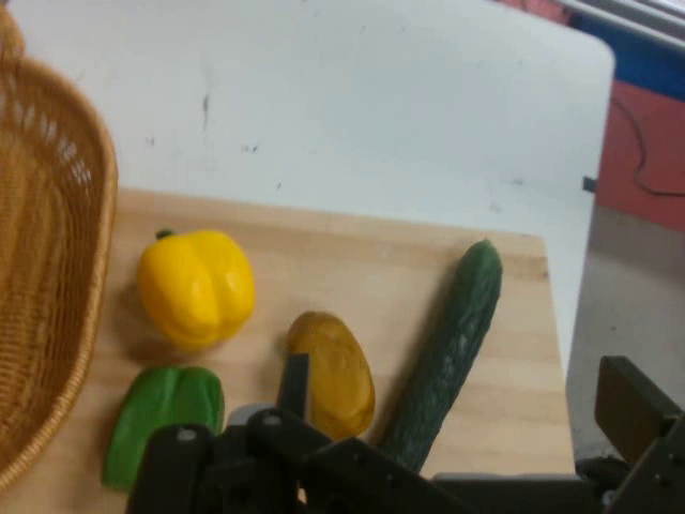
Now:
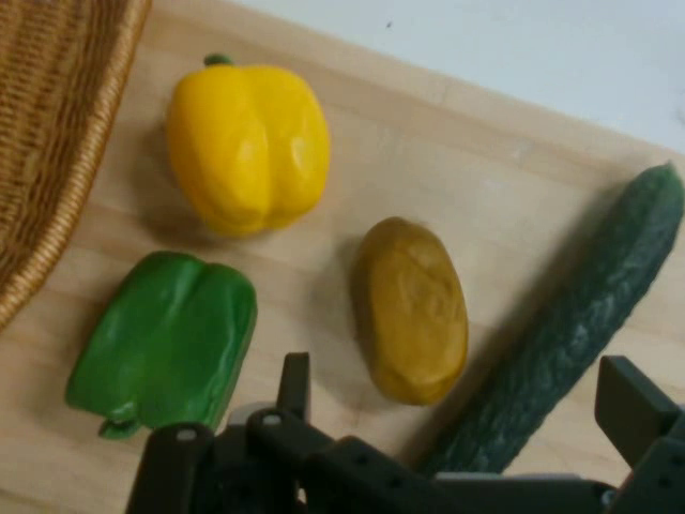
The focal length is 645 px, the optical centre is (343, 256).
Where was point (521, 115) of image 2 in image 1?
[382, 227]
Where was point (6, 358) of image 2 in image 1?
[46, 473]
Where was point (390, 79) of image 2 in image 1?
[286, 221]
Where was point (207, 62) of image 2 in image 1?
[158, 236]
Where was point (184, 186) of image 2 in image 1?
[157, 321]
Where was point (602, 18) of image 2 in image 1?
[422, 154]
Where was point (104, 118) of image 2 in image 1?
[99, 285]
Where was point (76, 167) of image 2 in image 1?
[87, 319]
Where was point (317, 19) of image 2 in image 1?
[227, 192]
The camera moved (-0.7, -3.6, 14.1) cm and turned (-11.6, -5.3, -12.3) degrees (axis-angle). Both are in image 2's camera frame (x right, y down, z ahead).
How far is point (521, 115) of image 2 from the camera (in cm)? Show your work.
In image 1: (382, 227)
Lens distortion: small
Without the rotation = (382, 227) rotated by (11.6, 5.3, 12.3) degrees = (464, 109)
Disparity in x = 464 - 521 = -57 px
Pixels from centre = 464 - 343 = 121 px
Depth = (focal length * move right - pixels from centre * move ahead) / disparity = (645 * (-0.7) - 121 * 14.1) / (-57) = (-451.5 - 1706.1) / (-57) = -2157.6 / (-57) = 37.9 cm
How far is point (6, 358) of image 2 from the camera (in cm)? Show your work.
In image 1: (46, 473)
Lens distortion: small
Without the rotation = (46, 473) rotated by (11.6, 5.3, 12.3) degrees = (102, 275)
Disparity in x = 102 - 6 = 96 px
Pixels from centre = 102 - 343 = -241 px
Depth = (focal length * move right - pixels from centre * move ahead) / disparity = (645 * (-0.7) - (-241) * 14.1) / 96 = (-451.5 - (-3398.1)) / 96 = 2946.6 / 96 = 30.7 cm
